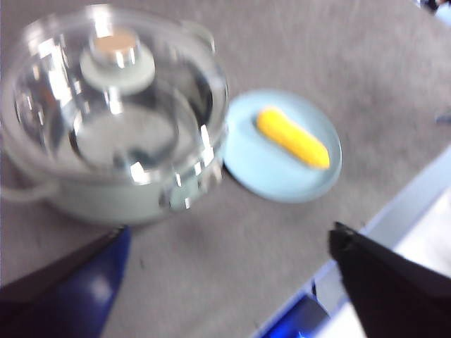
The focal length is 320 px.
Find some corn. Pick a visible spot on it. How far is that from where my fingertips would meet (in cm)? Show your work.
Where the fingertips would meet: pixel (230, 234), depth ≈ 13.3 cm
Corn: pixel (292, 137), depth ≈ 48.1 cm
Ahead = object depth - fingertip depth = 48.1 - 13.3 = 34.8 cm
Right of the fingertips ≈ 9.3 cm
Down from the fingertips ≈ -7.5 cm
Distance = √(ahead² + right² + down²) = √(34.8² + 9.3² + (-7.5)²) = 36.8 cm
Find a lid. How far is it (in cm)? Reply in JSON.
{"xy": [116, 116], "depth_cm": 44.7}
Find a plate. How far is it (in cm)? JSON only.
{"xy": [246, 162], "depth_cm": 47.9}
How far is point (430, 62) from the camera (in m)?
0.688
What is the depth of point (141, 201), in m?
0.336
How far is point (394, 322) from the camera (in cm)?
9.2
